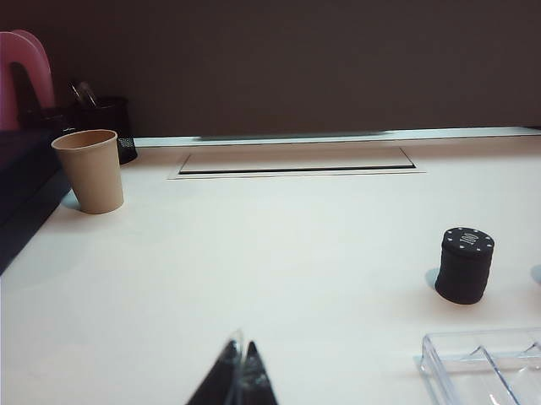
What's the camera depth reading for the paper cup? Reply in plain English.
Seen from the camera, the paper cup lies at a depth of 463 mm.
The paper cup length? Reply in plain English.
The maximum extent of the paper cup is roughly 109 mm.
